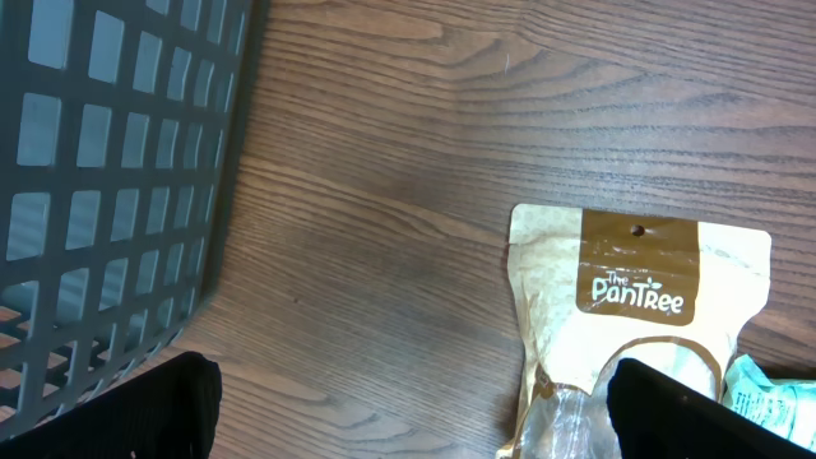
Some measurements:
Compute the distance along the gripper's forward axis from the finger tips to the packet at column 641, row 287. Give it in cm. Around 13.6 centimeters forward.
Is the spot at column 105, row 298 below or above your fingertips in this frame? In the frame, the spot at column 105, row 298 is above the fingertips.
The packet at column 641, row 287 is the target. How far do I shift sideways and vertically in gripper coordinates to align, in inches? Shift 5.5 inches to the right and 2.6 inches down.
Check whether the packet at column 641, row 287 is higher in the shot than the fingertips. Yes.
